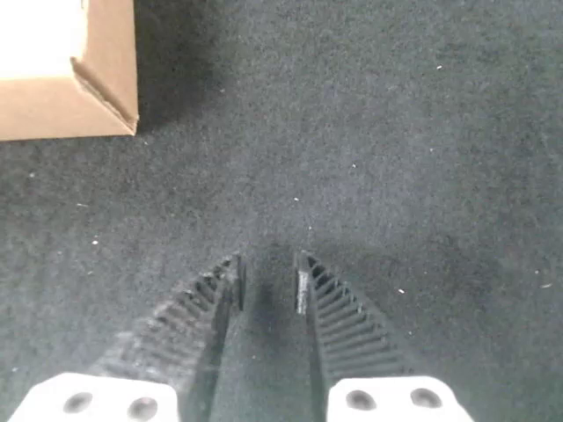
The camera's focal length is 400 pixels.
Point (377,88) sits 5.5 inches from the camera.
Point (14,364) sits 5.1 inches from the camera.
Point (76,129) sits 5.0 inches from the camera.
